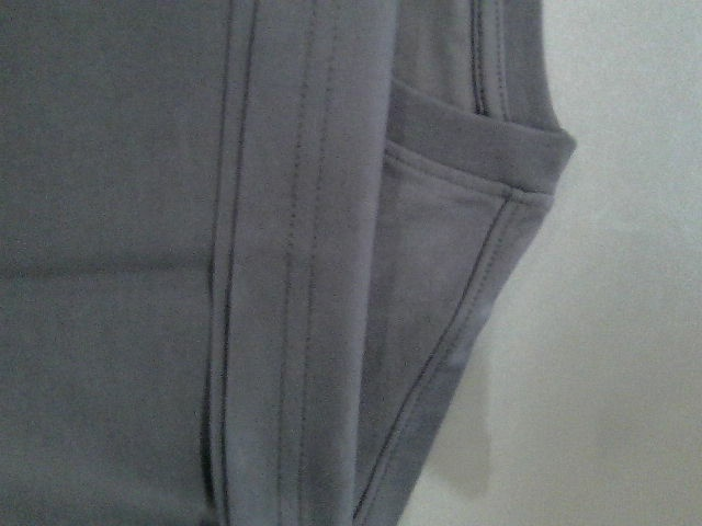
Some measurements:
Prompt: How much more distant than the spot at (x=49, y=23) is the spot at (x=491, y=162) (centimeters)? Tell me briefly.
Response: Approximately 3.4 centimeters.

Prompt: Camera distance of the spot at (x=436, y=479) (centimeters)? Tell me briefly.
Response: Roughly 15.9 centimeters from the viewpoint.

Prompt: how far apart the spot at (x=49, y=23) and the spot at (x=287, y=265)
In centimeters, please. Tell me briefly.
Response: Somewhere around 8.1 centimeters.

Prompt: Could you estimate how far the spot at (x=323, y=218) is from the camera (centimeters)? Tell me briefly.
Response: 13.9 centimeters, roughly.

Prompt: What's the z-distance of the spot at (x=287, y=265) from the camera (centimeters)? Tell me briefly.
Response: Roughly 13.8 centimeters from the viewpoint.

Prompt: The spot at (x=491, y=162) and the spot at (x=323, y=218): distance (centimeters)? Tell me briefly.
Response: roughly 5.5 centimeters

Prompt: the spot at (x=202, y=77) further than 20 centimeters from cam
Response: No

